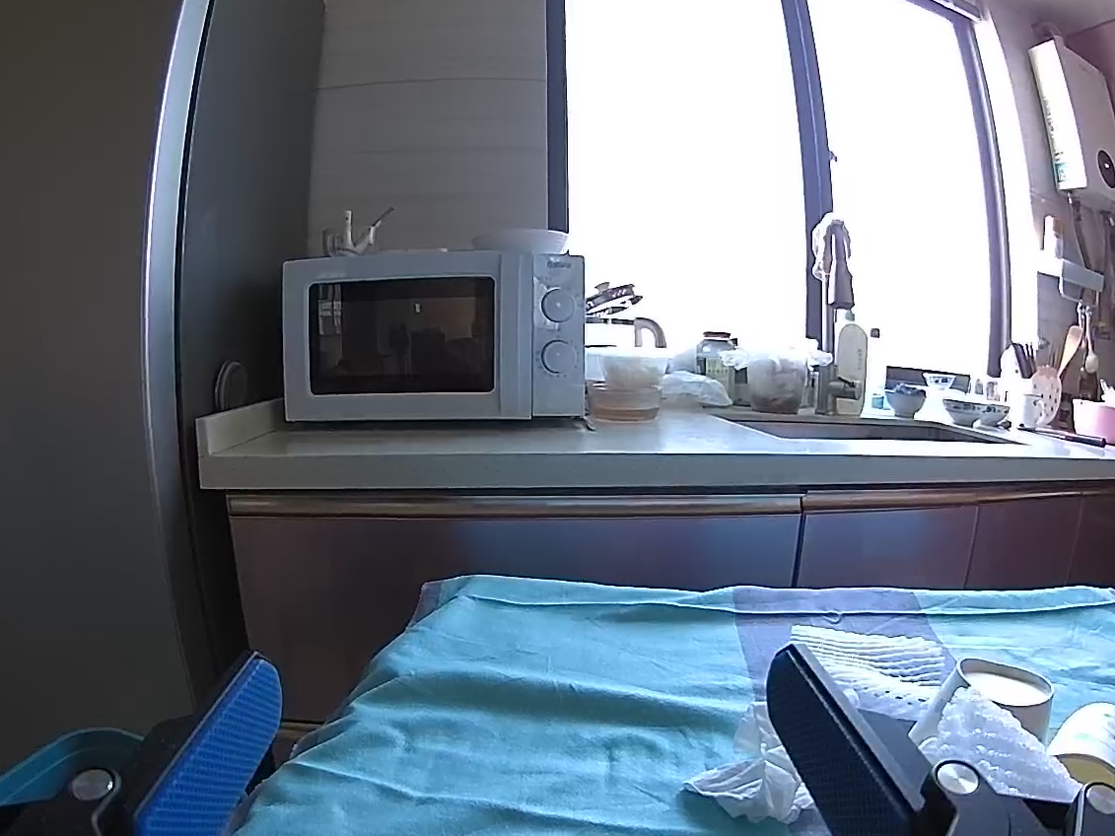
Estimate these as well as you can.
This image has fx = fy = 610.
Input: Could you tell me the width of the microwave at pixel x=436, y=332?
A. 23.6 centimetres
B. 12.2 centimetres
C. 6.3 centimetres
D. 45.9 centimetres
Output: A
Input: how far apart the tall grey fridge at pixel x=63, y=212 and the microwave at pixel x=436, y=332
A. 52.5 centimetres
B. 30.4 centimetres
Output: A
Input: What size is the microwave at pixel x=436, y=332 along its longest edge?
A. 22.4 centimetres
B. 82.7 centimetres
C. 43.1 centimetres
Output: C
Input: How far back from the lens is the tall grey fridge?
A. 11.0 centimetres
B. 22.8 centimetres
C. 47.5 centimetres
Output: C
